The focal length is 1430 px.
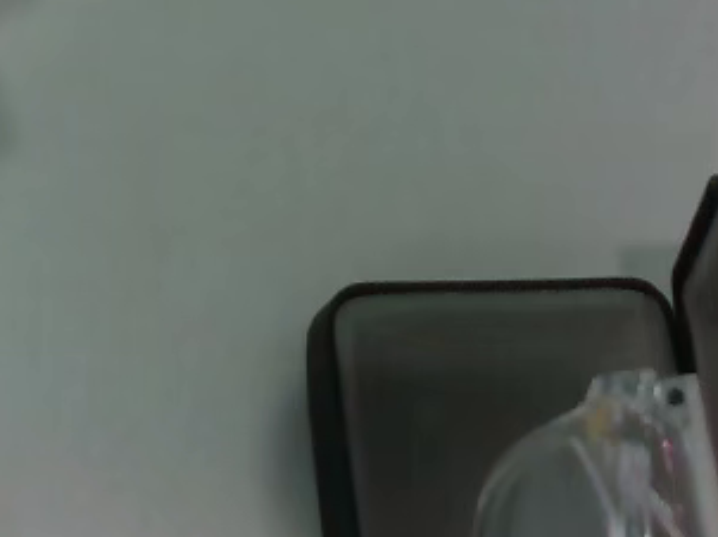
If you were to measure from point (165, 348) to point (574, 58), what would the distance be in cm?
10.7

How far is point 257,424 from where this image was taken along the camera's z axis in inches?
10.02

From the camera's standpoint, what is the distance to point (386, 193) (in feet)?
0.904

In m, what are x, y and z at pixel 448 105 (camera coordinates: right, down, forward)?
(0.018, -0.032, 0.286)

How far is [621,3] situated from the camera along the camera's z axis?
0.306 metres

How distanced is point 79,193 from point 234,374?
43 millimetres

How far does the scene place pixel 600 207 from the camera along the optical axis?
0.944ft

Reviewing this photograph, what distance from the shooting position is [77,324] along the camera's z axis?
0.823 ft

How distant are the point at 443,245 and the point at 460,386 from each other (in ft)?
0.137

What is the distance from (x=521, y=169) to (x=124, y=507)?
0.102m

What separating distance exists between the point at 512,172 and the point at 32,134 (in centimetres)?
9.4

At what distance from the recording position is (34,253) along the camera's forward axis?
252 millimetres

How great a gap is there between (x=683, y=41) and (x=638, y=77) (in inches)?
0.57

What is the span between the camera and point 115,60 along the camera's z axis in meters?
0.268

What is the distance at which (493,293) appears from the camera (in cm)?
24.9

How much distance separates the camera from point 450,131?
11.20 inches

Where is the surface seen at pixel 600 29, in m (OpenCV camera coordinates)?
(0.050, -0.050, 0.303)

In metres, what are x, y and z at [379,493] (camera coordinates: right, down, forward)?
(0.003, 0.036, 0.231)
